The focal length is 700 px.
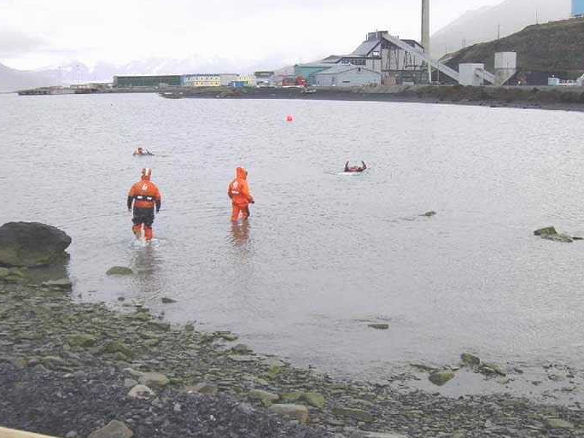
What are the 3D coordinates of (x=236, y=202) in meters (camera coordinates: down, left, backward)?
(-0.51, 1.73, -21.89)

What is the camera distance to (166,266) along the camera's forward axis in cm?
1699

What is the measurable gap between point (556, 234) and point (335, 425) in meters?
14.9

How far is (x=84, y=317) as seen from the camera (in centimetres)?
1246

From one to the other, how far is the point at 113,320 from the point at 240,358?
2921mm

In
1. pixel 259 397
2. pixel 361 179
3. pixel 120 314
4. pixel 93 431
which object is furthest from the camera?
pixel 361 179

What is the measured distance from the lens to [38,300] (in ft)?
44.2

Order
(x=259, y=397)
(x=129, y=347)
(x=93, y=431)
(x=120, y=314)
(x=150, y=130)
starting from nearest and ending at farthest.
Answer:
(x=93, y=431) < (x=259, y=397) < (x=129, y=347) < (x=120, y=314) < (x=150, y=130)

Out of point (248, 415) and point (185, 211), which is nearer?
point (248, 415)

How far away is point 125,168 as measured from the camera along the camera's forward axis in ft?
132

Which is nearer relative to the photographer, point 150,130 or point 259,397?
point 259,397

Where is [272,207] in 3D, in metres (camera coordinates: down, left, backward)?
(-0.41, 0.71, -25.72)

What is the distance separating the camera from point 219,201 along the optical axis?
27.4 metres

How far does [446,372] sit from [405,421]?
7.17 feet

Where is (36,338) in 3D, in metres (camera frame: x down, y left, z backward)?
(1.82, 3.90, -10.68)

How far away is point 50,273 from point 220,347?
6664mm

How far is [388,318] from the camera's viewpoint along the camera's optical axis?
13.3 metres

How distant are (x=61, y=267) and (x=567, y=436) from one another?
40.9ft

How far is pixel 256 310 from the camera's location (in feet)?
45.1

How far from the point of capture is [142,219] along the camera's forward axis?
18.9 m

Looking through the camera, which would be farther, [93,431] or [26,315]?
[26,315]

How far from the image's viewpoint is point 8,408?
701cm

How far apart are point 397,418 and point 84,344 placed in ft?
16.0
